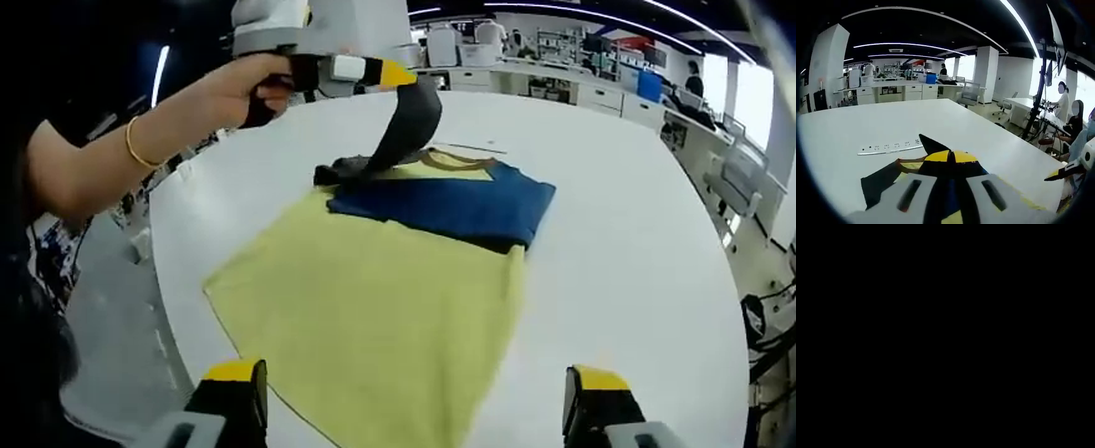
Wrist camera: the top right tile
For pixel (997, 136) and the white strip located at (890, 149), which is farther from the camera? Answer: Pixel (997, 136)
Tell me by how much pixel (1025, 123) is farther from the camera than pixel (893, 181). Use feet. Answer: Roughly 6.2 ft
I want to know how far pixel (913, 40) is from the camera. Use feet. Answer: Roughly 12.3 ft
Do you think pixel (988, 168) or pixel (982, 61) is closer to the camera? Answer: Pixel (988, 168)
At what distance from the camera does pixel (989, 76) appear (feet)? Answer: Roughly 13.0 ft
